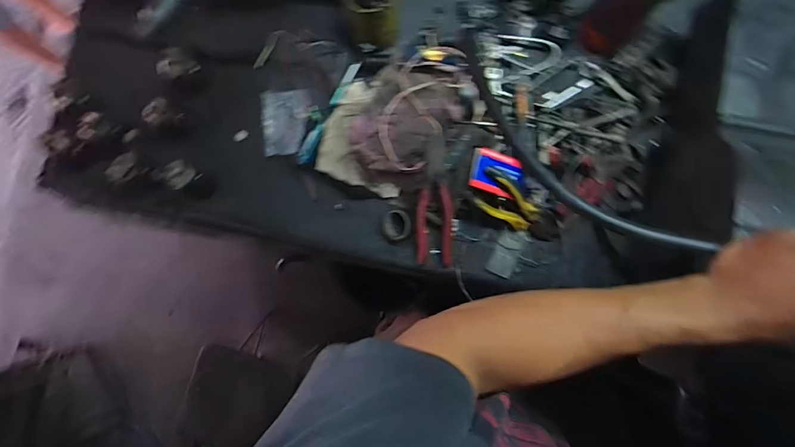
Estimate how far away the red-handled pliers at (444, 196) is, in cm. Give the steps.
Edge pixels: (431, 136), (427, 263)
Real span parallel to the image plane ≈ 19.1 cm
Span in the image = √((431 - 427)² + (263 - 136)²) = 127 px
Focal length ≈ 410 px
Distance = focal length × real span / span in the image = 410 × 19.1 / 127 = 61.7 cm
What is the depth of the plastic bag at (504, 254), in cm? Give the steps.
Edge pixels: (522, 231), (500, 277)
Real span parallel to the image plane ≈ 7.9 cm
Span in the image = √((522 - 500)² + (277 - 231)²) = 51 px
Distance = focal length × real span / span in the image = 410 × 7.9 / 51 = 63.5 cm
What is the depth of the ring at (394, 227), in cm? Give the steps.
Edge pixels: (396, 209), (396, 242)
Real span parallel to the image plane ≈ 5.2 cm
Span in the image = 242 - 209 = 33 px
Distance = focal length × real span / span in the image = 410 × 5.2 / 33 = 64.6 cm
